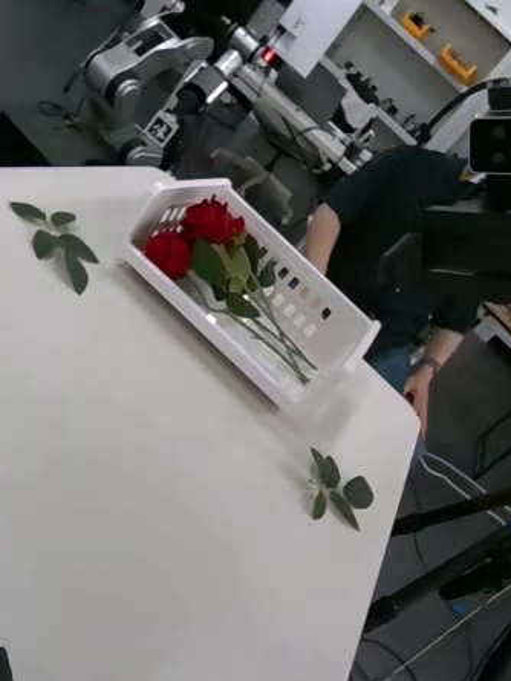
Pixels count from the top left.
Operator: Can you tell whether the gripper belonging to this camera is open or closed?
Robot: No, the gripper's jaws aren't clearly visible in this view, so I can't tell whether it is open or closed.
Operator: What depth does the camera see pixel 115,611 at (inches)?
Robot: About 18 inches.
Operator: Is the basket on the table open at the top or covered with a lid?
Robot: The basket is open at the top, with no lid on it.
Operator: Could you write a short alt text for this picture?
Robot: Red roses lie in a white plastic basket on a white table, with two loose sprigs of green leaves nearby and a robot arm and a person in the background.
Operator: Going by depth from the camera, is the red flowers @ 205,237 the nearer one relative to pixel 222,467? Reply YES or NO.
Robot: NO.
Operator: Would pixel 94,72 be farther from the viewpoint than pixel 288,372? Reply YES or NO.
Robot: YES.
